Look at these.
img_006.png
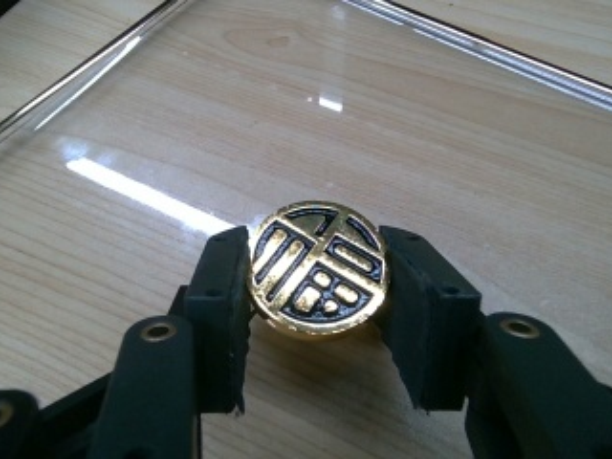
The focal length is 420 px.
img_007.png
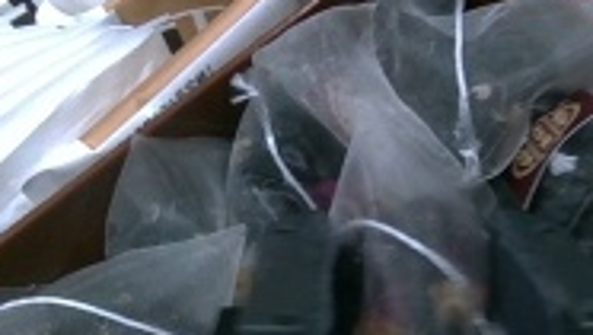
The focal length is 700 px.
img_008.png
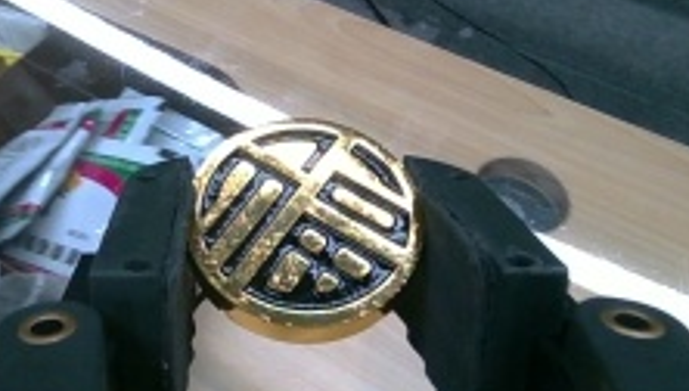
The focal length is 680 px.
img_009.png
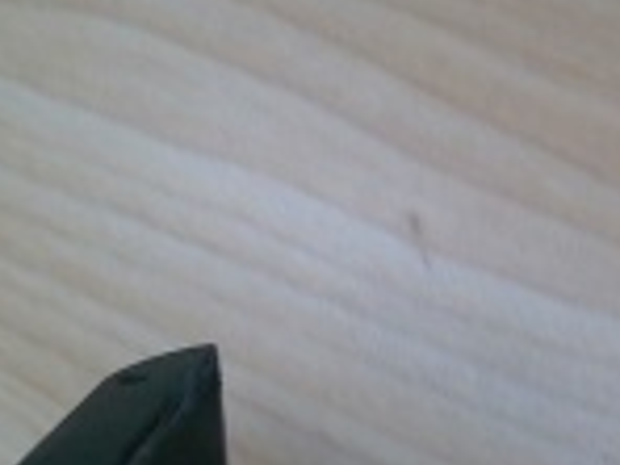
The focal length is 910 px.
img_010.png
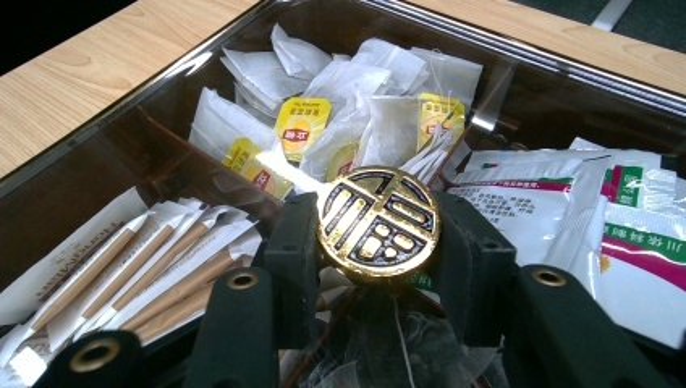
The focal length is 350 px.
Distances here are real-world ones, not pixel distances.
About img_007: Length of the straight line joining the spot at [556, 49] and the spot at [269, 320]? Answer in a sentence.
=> The vector from the spot at [556, 49] to the spot at [269, 320] has a length of 6.5 centimeters.
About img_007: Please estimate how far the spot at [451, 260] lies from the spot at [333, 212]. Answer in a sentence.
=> The direct distance between the spot at [451, 260] and the spot at [333, 212] works out to 1.9 centimeters.
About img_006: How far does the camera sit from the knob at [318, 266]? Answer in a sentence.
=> The distance from the camera to the knob at [318, 266] is 8.7 centimeters.
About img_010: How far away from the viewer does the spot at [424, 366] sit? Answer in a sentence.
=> The camera sees the spot at [424, 366] at a depth of 9.8 centimeters.
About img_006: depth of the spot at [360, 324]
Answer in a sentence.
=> In camera coordinates, the spot at [360, 324] has a depth of 8.1 centimeters.
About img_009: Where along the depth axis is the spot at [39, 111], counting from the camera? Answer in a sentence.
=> Looking through the camera, the spot at [39, 111] is about 16.5 centimeters away.
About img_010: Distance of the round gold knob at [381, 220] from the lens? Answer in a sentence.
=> In camera coordinates, the round gold knob at [381, 220] has a depth of 8.7 centimeters.
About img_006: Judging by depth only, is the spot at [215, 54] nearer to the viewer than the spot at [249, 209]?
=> No
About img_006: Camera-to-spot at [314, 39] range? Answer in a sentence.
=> Looking through the camera, the spot at [314, 39] is about 17.3 centimeters away.
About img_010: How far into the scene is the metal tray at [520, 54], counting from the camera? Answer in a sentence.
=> The metal tray at [520, 54] has a depth from the camera of 16.2 centimeters.
